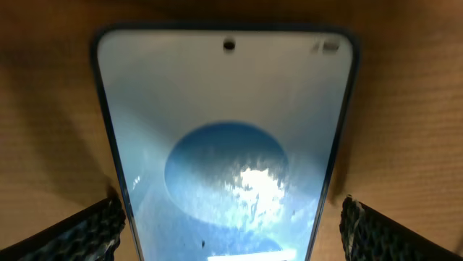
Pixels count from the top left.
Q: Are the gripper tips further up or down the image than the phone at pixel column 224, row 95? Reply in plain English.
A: In the image, the gripper tips appear further down.
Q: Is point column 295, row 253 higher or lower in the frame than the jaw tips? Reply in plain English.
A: In the frame, point column 295, row 253 appears lower than the jaw tips.
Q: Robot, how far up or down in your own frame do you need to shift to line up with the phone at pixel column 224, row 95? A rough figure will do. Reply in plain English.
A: On the wrist cam picture, the phone is away from where the fingers aim, vertically, by 5 cm up.
